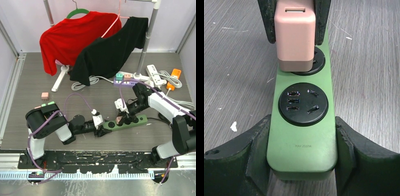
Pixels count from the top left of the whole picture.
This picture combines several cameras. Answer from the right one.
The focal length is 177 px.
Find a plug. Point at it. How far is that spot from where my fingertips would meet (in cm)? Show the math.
Where the fingertips would meet: at (302, 120), depth ≈ 14.9 cm
Plug: at (294, 36), depth ≈ 11.2 cm
Forward = object depth − fingertip depth = 11.2 − 14.9 = -3.7 cm
Right of the fingertips ≈ -0.4 cm
Down from the fingertips ≈ -5.7 cm
Distance = √(forward² + right² + down²) = √((-3.7)² + (-0.4)² + (-5.7)²) = 6.8 cm
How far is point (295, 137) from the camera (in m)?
0.12
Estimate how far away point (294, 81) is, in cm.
13.9
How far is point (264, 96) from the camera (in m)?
0.19
